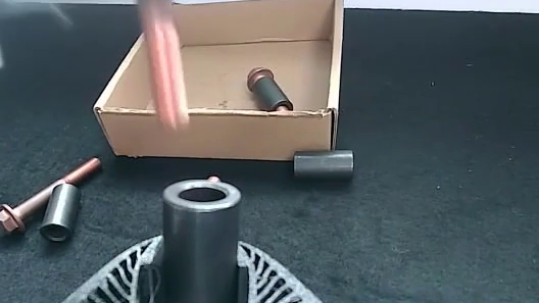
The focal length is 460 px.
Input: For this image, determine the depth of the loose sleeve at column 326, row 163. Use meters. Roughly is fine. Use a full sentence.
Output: The loose sleeve at column 326, row 163 lies at roughly 0.27 meters from the camera.
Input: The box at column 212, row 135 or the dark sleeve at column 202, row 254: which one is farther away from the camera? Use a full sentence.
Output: Between the box at column 212, row 135 and the dark sleeve at column 202, row 254, the greater distance from the camera belongs to the box.
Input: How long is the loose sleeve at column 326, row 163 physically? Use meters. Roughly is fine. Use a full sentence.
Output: The longest visible dimension of the loose sleeve at column 326, row 163 is 0.03 meters.
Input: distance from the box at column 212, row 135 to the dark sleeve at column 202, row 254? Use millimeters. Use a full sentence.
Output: From the box at column 212, row 135 to the dark sleeve at column 202, row 254 it is 182 millimeters.
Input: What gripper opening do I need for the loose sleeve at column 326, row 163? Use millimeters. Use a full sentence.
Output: For the loose sleeve at column 326, row 163, the width is 16 millimeters.
